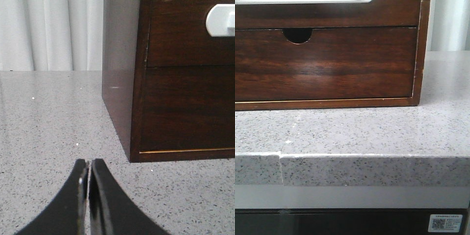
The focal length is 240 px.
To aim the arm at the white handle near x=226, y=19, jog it 135 mm to the right and 69 mm up.
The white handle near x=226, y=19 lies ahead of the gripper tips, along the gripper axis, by 152 mm.
